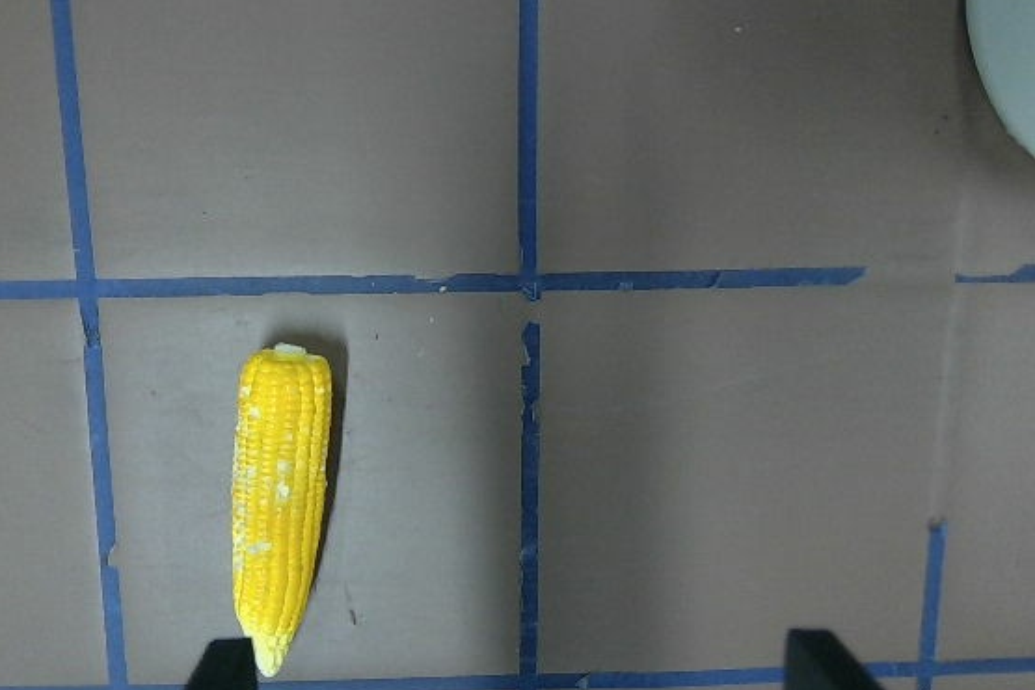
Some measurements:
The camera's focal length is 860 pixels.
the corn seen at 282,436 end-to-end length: 184 millimetres
